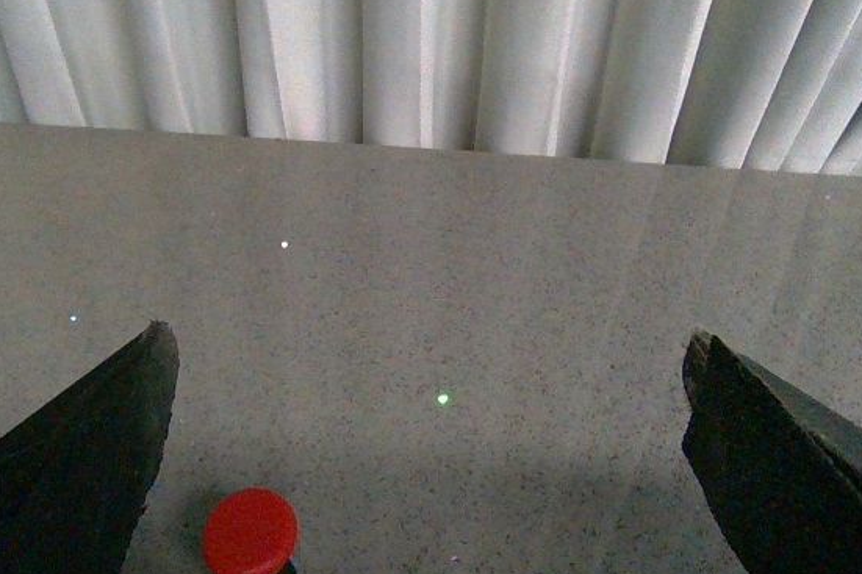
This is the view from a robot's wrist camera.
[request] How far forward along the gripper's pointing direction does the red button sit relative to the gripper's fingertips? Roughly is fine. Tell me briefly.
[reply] Looks like 75mm.
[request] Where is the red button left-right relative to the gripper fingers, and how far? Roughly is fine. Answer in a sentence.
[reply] It comes to 57mm to the left.
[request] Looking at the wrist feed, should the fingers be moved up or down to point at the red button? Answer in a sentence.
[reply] It's down.
